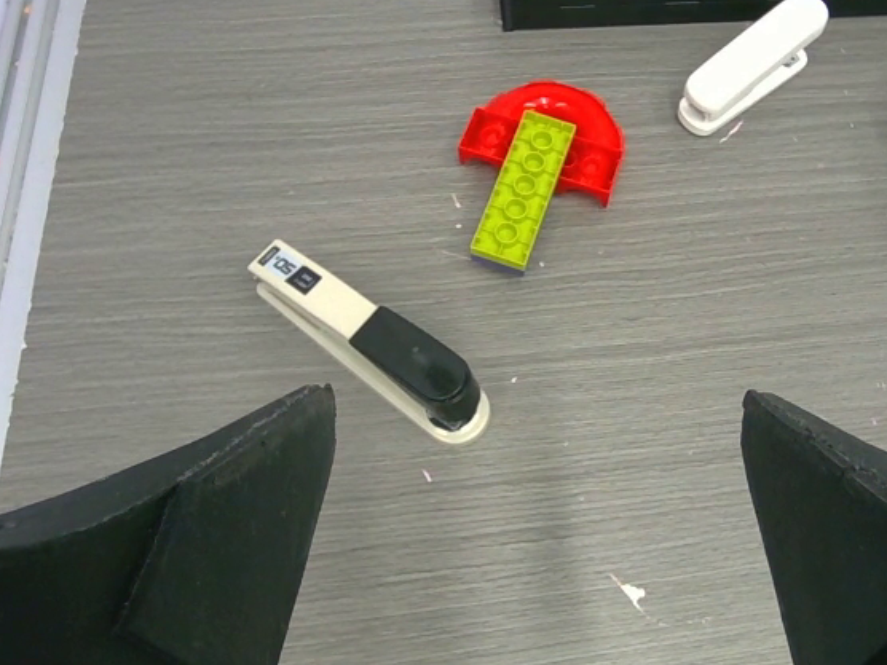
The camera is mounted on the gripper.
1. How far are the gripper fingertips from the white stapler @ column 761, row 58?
The white stapler @ column 761, row 58 sits 34.2 cm from the gripper's fingertips.
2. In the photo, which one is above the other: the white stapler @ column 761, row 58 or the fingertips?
In the photo, the white stapler @ column 761, row 58 is above the fingertips.
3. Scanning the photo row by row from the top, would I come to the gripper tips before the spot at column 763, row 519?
Yes.
